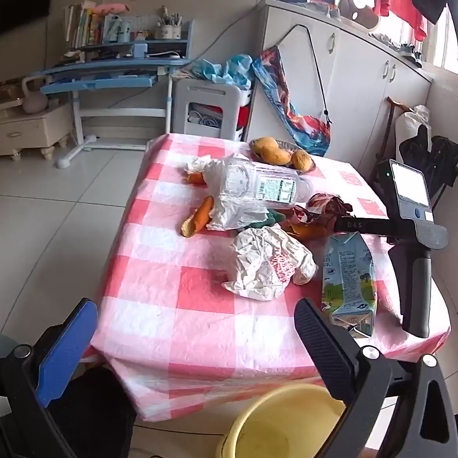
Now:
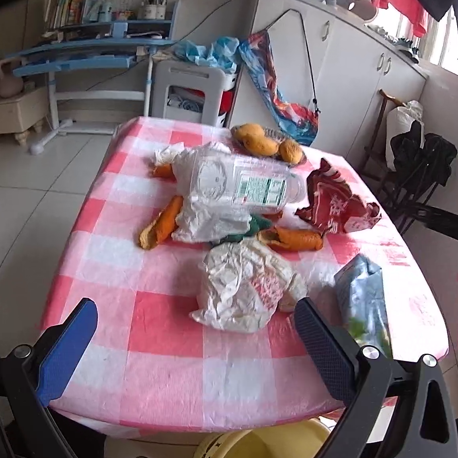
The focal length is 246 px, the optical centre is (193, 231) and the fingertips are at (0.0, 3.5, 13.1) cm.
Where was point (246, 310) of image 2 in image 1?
[266, 283]
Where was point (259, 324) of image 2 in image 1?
[274, 294]
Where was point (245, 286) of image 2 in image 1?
[266, 264]
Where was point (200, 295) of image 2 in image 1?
[230, 271]
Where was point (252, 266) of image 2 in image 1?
[271, 248]
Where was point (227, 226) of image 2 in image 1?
[250, 217]
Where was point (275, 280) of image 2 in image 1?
[289, 260]
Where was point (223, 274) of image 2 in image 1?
[249, 254]
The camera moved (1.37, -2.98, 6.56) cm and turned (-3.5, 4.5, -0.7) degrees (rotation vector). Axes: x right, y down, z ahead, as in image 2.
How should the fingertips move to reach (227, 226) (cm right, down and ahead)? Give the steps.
Match in image 1: (250, 217)
Lens distortion: small
Without the rotation = (250, 217) rotated by (3.5, -4.5, 0.7) degrees = (230, 203)
Shift in y = 203 - 226 = -23 px
Pixels from centre = 203 - 231 = -28 px
Depth = (focal length * move down - pixels from centre * move ahead) / shift = (246 * (-2.98) - (-28) * 6.56) / (-23) = (-733.08 - (-183.68)) / (-23) = -549.4 / (-23) = 23.9 cm
Right of the camera = (x - centre x) * depth / focal length = (227 - 193) * 23.9 / 246 = 3.3 cm
Down from the camera = (y - centre y) * depth / focal length = (226 - 231) * 23.9 / 246 = -0.5 cm
Offset = (right, down, depth) - fingertips = (3.3, -0.5, 23.9) - (0.0, 3.5, 13.1) = (3.3, -4.0, 10.8) cm
If I closed now, would that point be between the fingertips? no
